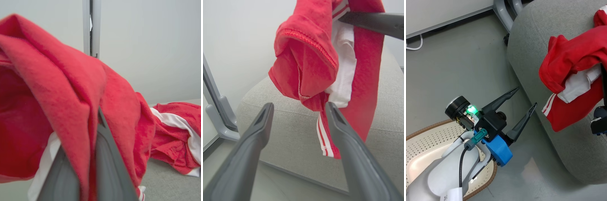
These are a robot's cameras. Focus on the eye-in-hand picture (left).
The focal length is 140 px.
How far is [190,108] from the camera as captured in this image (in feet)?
0.870

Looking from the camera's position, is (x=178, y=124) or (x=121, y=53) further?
(x=121, y=53)

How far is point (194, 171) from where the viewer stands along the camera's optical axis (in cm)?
24.6

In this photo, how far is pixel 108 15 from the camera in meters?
0.592

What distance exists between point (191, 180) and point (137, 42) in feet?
2.035

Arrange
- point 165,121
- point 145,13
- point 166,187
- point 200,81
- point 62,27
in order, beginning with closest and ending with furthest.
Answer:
point 166,187, point 165,121, point 62,27, point 145,13, point 200,81

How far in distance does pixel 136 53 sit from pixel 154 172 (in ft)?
1.962

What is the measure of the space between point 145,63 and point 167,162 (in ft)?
1.991

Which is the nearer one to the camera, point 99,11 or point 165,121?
point 165,121

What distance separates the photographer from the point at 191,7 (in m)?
0.685

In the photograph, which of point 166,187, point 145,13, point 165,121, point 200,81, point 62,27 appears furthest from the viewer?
point 200,81

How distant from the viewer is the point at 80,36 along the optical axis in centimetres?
59.6

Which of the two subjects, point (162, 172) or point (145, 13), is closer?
point (162, 172)

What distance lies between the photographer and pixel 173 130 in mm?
263

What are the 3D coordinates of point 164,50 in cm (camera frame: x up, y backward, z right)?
(26.8, -75.3, 34.0)

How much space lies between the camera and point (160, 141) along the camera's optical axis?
26.5 centimetres

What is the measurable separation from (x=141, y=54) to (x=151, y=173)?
2.011 ft

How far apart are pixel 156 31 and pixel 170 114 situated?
579mm

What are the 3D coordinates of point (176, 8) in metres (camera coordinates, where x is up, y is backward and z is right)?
(0.446, -0.667, 0.369)

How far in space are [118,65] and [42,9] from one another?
0.416 metres

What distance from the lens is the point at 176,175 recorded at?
0.248m

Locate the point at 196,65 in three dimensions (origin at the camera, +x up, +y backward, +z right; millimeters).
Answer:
(215, -870, 591)

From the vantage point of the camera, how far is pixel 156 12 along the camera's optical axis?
64.8 cm
